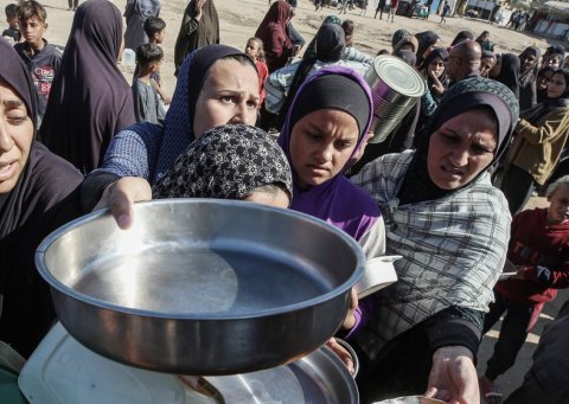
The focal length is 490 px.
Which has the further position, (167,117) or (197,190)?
(167,117)

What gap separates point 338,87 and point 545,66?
8.76 meters

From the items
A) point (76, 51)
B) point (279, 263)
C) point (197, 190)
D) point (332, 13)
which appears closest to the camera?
point (279, 263)

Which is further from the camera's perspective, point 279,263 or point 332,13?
point 332,13

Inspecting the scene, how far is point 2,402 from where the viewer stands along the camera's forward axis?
83cm

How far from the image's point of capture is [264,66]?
607cm

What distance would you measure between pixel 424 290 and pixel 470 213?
335 millimetres

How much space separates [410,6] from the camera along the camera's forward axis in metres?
35.1

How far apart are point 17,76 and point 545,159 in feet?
16.1

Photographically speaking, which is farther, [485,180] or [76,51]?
[76,51]

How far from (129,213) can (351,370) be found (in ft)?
2.29

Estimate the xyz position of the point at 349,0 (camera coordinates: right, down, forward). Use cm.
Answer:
(389, -1271, 3277)

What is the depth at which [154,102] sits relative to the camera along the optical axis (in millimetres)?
4050

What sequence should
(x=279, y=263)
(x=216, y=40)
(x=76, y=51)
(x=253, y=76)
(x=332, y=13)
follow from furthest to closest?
(x=332, y=13) > (x=216, y=40) > (x=76, y=51) > (x=253, y=76) > (x=279, y=263)

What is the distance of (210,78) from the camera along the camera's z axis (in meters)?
1.95

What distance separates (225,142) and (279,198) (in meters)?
0.21

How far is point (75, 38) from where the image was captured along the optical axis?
3.11 metres

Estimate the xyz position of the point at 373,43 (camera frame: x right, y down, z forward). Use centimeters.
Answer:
(383, -702, 2308)

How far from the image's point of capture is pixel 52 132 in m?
3.14

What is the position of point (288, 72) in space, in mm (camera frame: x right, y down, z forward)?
(18, -1294, 5087)

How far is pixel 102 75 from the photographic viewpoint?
10.0 feet

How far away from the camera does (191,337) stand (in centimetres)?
58

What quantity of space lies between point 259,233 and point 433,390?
30.5 inches
